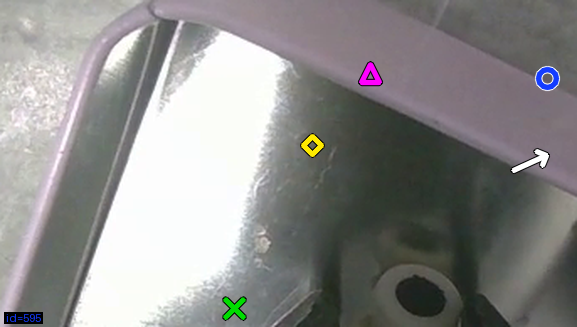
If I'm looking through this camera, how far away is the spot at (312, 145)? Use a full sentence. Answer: The estimated depth of the spot at (312, 145) from the camera is 13.7 centimeters.
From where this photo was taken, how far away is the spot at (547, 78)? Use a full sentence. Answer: From where the picture was taken, the spot at (547, 78) is about 13.1 centimeters away.
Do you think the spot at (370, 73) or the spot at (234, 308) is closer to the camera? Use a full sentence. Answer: Between the spot at (370, 73) and the spot at (234, 308), the one that comes first in depth is the spot at (370, 73).
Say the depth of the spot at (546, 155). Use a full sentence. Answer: The photo places the spot at (546, 155) at a depth of 8.6 centimeters.
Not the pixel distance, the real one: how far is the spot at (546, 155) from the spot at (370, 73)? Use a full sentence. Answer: The 3D distance between the spot at (546, 155) and the spot at (370, 73) comes to 2.4 centimeters.
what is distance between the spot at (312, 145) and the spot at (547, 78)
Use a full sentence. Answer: The distance separating the spot at (312, 145) and the spot at (547, 78) is roughly 4.6 centimeters.
